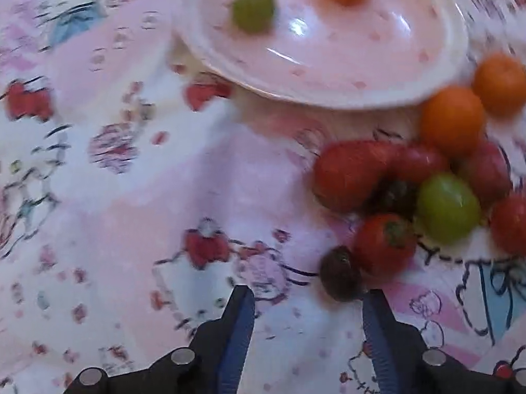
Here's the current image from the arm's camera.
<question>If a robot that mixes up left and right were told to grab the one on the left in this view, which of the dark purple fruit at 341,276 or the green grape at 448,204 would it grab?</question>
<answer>the green grape</answer>
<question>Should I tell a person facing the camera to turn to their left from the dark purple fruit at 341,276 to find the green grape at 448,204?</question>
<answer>yes</answer>
